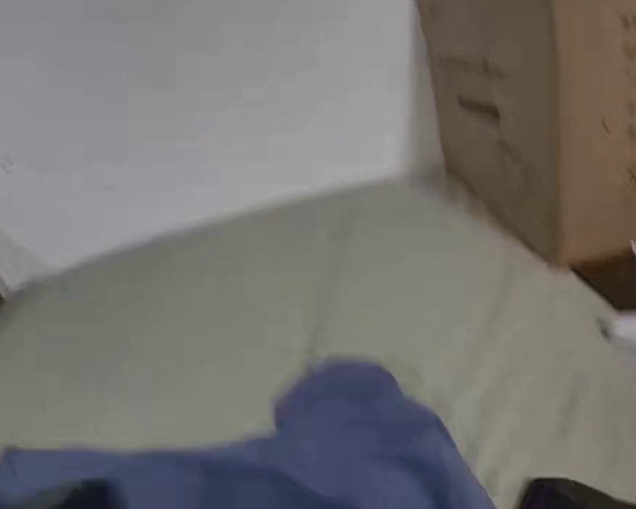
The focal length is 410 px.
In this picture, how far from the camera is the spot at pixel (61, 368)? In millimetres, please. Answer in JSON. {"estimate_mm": 690}
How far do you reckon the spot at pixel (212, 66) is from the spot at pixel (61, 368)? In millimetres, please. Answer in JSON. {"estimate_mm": 812}
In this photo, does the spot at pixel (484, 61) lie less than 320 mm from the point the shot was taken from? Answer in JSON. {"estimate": false}
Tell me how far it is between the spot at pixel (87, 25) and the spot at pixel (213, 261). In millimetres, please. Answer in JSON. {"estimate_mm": 751}
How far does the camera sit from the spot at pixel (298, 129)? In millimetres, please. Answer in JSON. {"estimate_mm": 1088}
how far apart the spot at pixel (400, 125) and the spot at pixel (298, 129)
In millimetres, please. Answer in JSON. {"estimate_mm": 283}
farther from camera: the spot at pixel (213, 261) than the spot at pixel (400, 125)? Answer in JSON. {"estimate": false}
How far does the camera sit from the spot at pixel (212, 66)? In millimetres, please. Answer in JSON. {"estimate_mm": 994}
